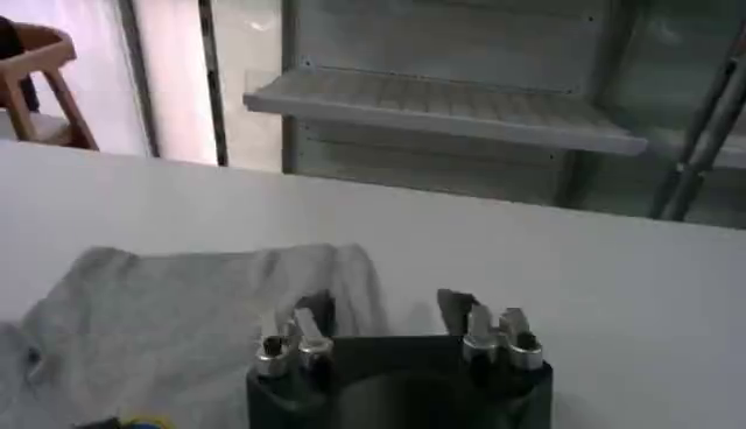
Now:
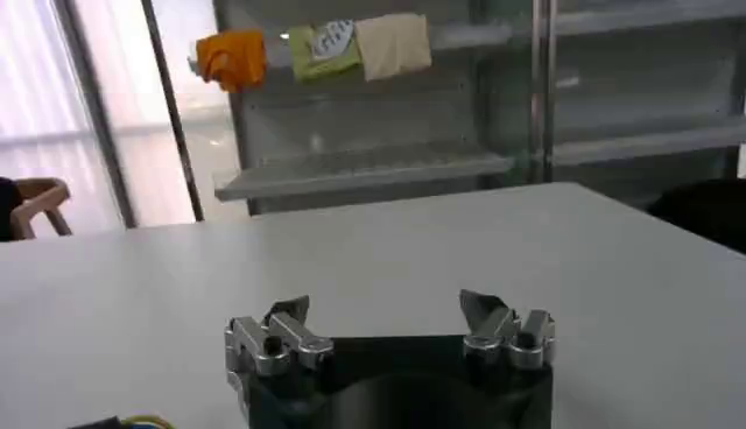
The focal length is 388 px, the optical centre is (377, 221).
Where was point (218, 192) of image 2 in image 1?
[248, 98]
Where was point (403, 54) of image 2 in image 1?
out of view
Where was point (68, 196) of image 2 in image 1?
[72, 57]
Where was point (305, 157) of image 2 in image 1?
[364, 73]
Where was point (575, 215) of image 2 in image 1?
out of view
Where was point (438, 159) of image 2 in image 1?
[540, 116]
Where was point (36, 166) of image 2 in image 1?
[43, 9]
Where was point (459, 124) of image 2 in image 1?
[570, 72]
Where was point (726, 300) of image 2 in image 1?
out of view
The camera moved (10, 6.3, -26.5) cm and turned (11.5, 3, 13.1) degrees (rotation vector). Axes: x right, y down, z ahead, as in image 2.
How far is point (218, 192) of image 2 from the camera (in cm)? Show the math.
In image 1: (248, 98)
Lens distortion: small
With the camera's turn undone = (248, 98) rotated by (-11.5, -3, -13.1) degrees = (214, 211)
Disparity in y = 211 − 192 = 19 px
Pixels from centre = 211 − 221 = -10 px
Depth = (focal length × move down − pixels from centre × move ahead) / disparity = (388 × 6.3 − (-10) × (-26.5)) / 19 = (2444.4 − 265) / 19 = 2179.4 / 19 = 114.7 cm
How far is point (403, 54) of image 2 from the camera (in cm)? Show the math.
In image 1: out of view, so can't triangulate
Depth ≈ 105.8 cm
